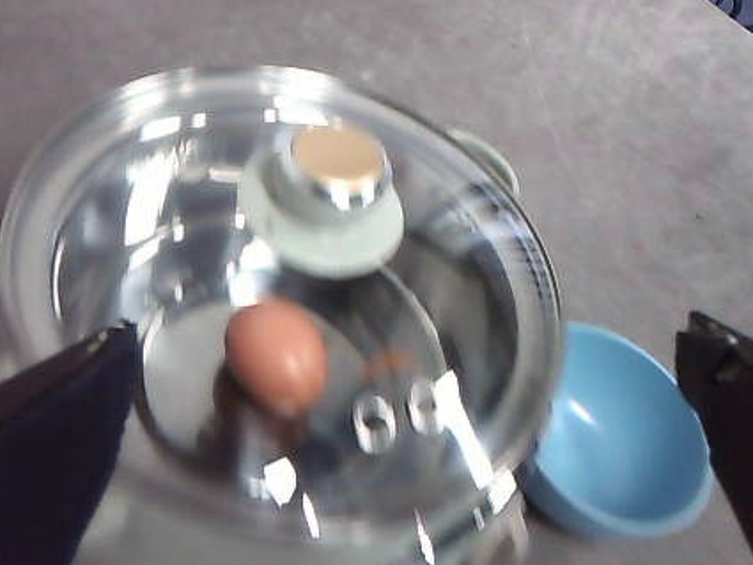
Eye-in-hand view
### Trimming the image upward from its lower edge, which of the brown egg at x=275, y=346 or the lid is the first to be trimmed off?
the brown egg

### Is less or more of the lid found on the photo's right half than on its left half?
less

